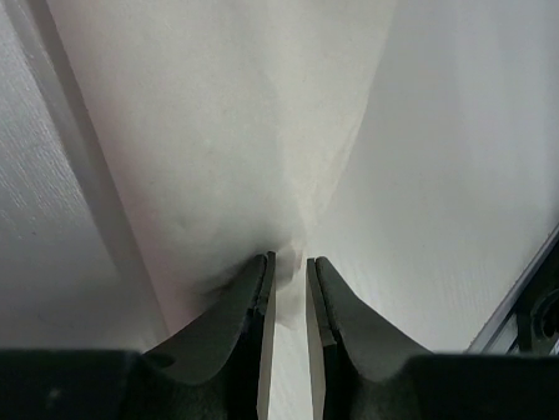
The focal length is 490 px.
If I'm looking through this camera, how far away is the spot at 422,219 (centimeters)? ~21.8 centimeters
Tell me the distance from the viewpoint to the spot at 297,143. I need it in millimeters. ~157 millimeters
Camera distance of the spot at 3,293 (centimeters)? ~11.0 centimeters
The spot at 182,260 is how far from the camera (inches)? ~5.3 inches
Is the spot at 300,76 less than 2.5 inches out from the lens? no
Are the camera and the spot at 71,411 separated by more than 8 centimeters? no
